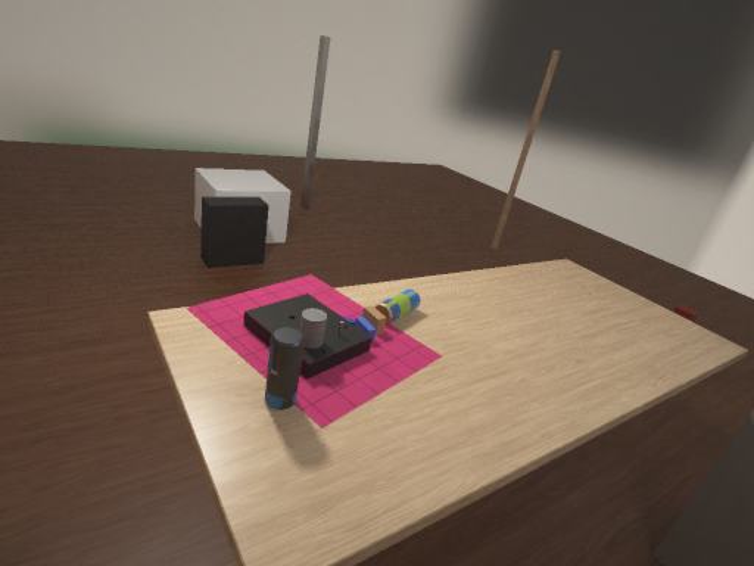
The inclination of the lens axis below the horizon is 25 degrees.
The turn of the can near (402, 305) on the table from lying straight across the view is 53 degrees.
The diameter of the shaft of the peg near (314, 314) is 1.9 inches.
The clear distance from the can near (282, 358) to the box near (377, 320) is 10.8 inches.
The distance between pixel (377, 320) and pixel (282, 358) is 13.1 inches.
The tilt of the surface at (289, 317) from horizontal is 0 degrees.
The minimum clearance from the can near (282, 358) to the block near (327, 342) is 1.9 inches.
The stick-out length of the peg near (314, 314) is 2.4 inches.
